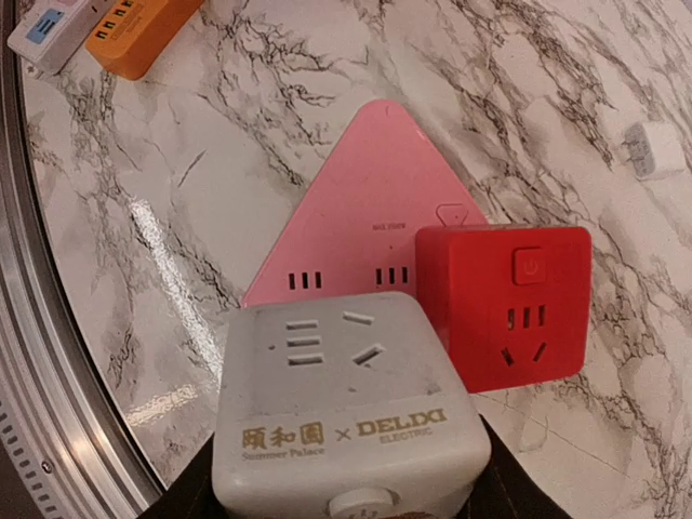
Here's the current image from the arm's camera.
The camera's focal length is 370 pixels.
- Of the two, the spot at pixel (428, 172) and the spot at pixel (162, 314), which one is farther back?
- the spot at pixel (162, 314)
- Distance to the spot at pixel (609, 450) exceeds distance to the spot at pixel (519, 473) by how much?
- 5.3 inches
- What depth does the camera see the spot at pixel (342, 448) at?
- 2.4 inches
